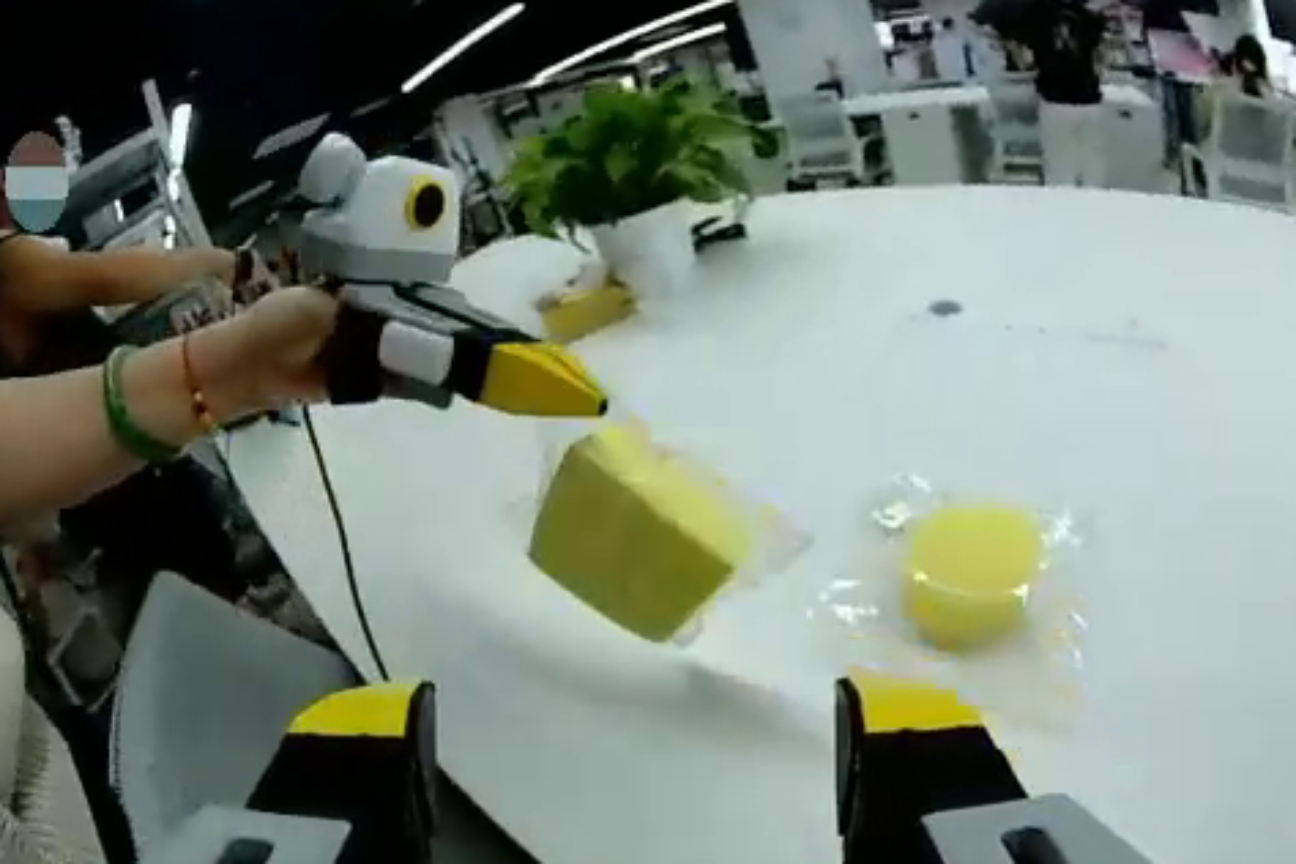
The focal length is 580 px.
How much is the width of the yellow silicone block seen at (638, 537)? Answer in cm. About 8.2 cm.
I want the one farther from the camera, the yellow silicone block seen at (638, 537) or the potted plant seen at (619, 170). It would be the potted plant.
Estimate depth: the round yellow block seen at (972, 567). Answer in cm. The round yellow block seen at (972, 567) sits about 24.5 cm away.
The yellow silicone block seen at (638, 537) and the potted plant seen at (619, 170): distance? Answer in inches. My estimate is 22.9 in.
